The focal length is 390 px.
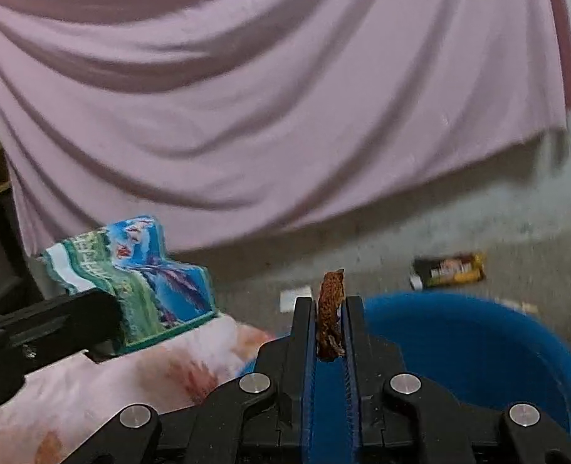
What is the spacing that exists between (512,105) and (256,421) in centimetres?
101.0

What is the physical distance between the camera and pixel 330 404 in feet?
1.180

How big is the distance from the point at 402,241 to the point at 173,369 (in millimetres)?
945

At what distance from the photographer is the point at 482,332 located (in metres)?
0.283

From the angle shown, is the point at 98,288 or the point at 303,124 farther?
the point at 303,124

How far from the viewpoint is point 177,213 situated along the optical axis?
1.062 m

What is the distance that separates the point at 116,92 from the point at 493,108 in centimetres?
102.7

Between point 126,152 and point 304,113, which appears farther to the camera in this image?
point 126,152

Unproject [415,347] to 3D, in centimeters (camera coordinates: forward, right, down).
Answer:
(33.1, 11.8, 10.9)

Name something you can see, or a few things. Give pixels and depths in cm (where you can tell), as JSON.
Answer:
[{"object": "thin brown scrap", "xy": [330, 311]}, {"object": "blue basin", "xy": [514, 355], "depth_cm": 25.5}, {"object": "dark snack wrapper", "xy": [451, 270], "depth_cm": 105.8}]

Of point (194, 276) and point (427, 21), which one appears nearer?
point (194, 276)

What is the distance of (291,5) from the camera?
82.5 centimetres

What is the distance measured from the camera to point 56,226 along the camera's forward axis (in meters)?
1.123

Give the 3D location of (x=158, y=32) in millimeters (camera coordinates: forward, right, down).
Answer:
(890, -351, -522)

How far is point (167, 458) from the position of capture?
2.58 inches

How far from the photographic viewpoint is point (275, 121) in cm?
95.8

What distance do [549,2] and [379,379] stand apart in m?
1.046

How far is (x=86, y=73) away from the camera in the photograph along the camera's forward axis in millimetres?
947
